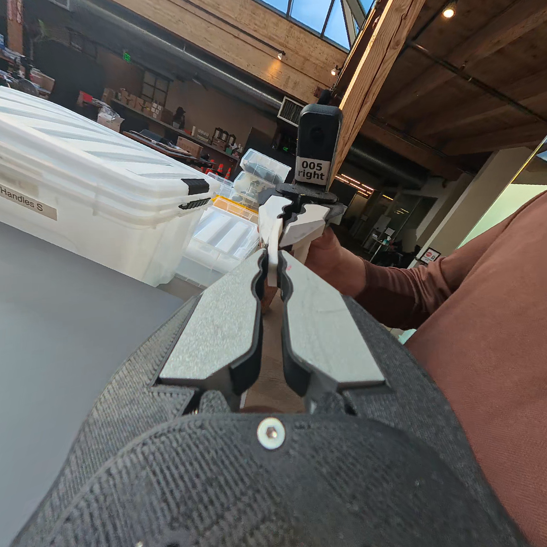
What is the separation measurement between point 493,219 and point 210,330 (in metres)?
2.41

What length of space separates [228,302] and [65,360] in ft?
0.91

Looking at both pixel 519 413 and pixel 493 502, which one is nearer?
pixel 493 502

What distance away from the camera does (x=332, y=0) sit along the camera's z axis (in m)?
4.41

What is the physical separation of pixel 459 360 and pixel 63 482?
0.27m

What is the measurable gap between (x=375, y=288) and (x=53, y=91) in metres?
6.00

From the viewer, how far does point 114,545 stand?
0.121 feet

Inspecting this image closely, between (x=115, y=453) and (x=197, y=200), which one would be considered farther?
(x=197, y=200)

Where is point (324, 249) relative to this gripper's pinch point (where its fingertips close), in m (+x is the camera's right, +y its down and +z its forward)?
(0.070, -0.018, 0.157)

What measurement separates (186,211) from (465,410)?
0.57m

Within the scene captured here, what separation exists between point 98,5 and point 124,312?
8054 mm

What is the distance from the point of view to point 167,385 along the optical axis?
0.208ft

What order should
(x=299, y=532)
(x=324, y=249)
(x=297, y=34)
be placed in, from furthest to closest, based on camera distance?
(x=297, y=34) → (x=324, y=249) → (x=299, y=532)

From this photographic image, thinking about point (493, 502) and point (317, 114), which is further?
point (317, 114)

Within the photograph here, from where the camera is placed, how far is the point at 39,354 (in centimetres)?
24.6

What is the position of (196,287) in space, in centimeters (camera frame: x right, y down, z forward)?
(-28.9, 5.4, 85.6)

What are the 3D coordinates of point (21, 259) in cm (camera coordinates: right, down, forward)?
(-37.5, -2.0, 34.2)

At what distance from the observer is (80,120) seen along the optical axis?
0.62 meters

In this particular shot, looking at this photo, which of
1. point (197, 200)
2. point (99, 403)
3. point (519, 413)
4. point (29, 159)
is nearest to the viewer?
point (99, 403)

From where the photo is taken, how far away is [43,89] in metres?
3.75

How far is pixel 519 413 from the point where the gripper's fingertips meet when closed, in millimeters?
202

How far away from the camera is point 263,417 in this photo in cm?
5.4

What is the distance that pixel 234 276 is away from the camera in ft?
0.35

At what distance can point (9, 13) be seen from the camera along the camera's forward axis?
4.83 meters

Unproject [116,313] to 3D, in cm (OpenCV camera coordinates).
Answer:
(-22.8, 5.8, 33.4)

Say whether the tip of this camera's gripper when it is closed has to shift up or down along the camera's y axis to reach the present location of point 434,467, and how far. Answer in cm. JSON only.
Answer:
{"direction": "down", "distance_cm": 5.4}

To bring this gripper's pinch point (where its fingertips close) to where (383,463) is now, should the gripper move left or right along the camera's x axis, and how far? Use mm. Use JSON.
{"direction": "right", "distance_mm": 22}
